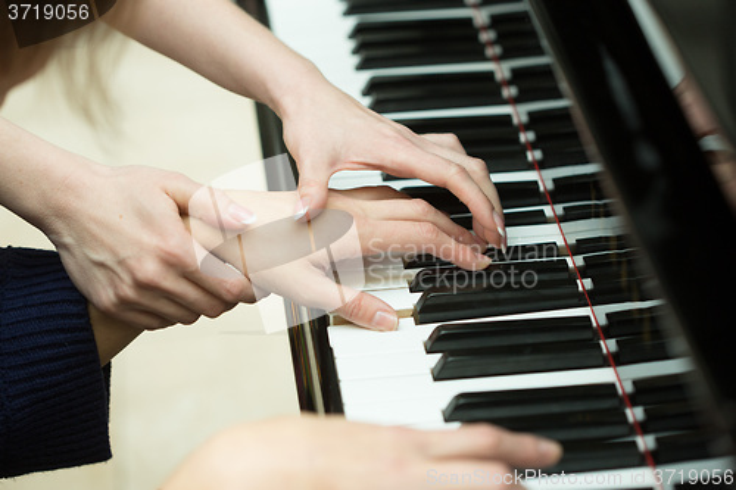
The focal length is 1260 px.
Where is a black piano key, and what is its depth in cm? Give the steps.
Pixel: (532, 402)
Endpoints: (442, 412), (618, 396)
Span in pixels = sqrt((618 - 442)^2 + (412 - 396)^2) = 177 px
True span ≈ 9.3 cm
Depth = focal length * true span / span in pixels = 1260 * 9.3 / 177 = 66.2 cm
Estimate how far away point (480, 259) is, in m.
0.73
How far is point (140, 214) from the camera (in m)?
0.75
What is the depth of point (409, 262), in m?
0.75
